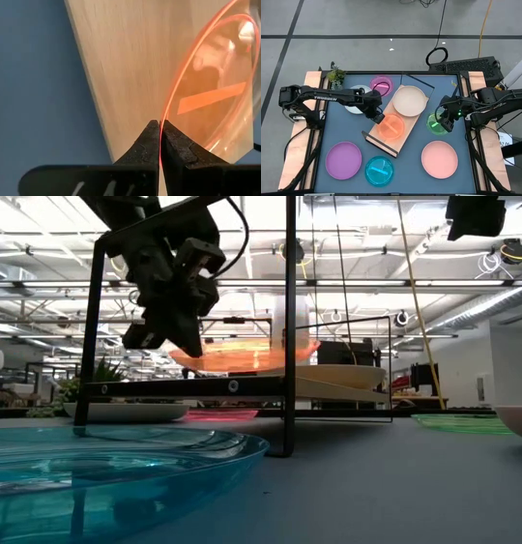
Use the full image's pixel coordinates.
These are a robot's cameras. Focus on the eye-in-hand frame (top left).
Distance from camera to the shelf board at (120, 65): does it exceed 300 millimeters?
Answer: No.
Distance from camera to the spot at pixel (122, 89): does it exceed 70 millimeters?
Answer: Yes.
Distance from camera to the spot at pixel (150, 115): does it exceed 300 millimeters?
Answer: No.
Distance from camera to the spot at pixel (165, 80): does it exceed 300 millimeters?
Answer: No.
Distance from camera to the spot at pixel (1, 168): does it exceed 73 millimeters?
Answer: Yes.
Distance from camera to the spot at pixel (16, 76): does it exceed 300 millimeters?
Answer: No.
